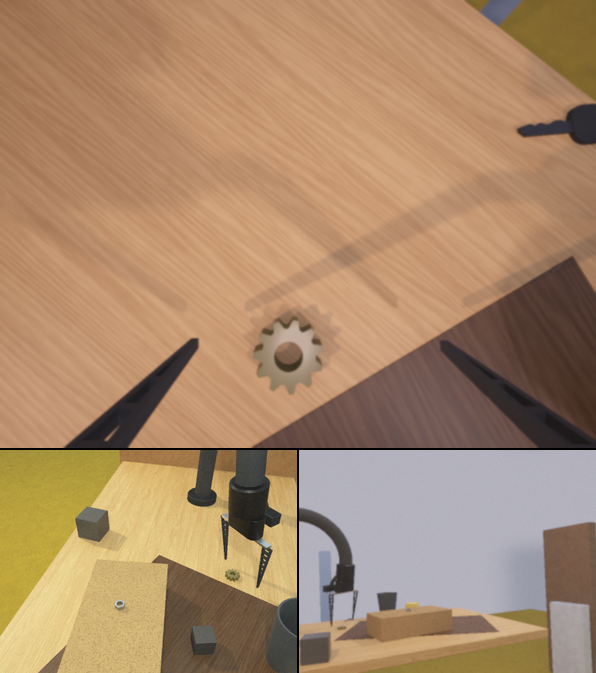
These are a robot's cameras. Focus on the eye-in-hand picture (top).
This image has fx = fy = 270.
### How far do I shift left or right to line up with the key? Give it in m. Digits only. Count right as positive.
+0.141

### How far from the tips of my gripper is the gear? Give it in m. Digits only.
0.022

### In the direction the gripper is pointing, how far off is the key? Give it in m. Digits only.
0.038

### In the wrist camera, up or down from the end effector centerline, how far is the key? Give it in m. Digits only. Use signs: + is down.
-0.102

